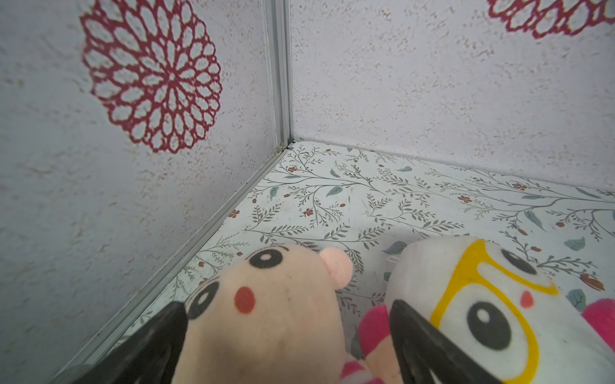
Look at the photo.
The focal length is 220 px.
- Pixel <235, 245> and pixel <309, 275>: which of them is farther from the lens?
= pixel <235, 245>
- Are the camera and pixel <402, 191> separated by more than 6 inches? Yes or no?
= yes
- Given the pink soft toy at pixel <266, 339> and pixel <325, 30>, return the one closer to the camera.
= pink soft toy at pixel <266, 339>
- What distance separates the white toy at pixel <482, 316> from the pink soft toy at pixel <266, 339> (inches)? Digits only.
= 4.5
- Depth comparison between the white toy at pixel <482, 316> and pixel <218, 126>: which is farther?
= pixel <218, 126>
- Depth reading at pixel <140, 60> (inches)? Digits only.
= 8.9
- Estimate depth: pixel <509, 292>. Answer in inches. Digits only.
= 4.7
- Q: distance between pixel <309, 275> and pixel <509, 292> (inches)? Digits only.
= 4.4
